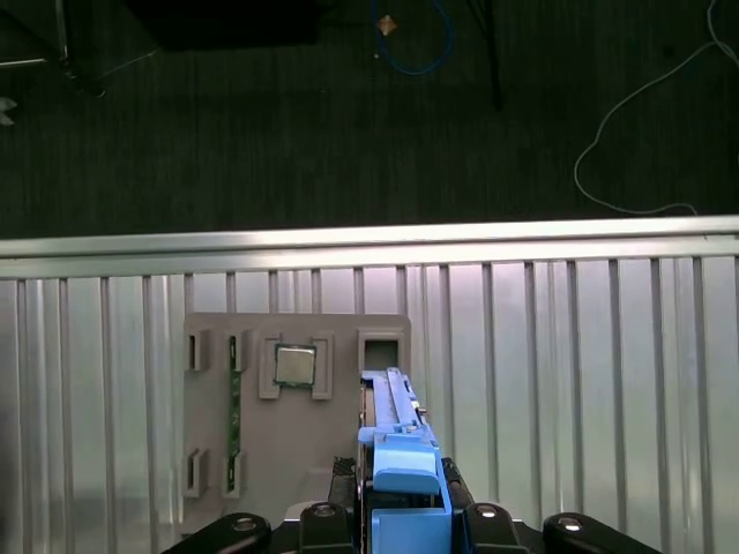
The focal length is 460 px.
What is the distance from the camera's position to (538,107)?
1.262 meters

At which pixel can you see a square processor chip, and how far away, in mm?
(295, 365), 404 mm

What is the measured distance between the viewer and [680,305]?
42.7 centimetres

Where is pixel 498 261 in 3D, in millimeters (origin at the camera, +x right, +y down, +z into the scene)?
(120, -20, 428)

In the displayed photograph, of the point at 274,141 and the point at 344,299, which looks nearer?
the point at 344,299

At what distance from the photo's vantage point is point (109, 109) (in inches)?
49.36

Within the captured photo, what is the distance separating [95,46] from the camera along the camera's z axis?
4.107 ft

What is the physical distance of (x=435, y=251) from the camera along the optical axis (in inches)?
16.83

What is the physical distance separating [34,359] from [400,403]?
1.329 feet

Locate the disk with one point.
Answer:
(393, 428)

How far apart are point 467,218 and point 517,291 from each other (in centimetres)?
85.9

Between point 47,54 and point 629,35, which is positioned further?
point 629,35

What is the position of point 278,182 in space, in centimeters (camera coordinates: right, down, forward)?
(-25.0, -27.3, 125.4)

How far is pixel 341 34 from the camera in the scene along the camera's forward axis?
1.258 metres

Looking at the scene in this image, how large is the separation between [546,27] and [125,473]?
142.9 centimetres

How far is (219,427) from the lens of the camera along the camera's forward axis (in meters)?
0.415

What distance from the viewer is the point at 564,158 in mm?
1261

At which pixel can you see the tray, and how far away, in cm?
[221,417], 41.5 cm

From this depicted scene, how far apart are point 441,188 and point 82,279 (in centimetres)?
98.7

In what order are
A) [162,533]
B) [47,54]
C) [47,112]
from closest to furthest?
[162,533] < [47,54] < [47,112]
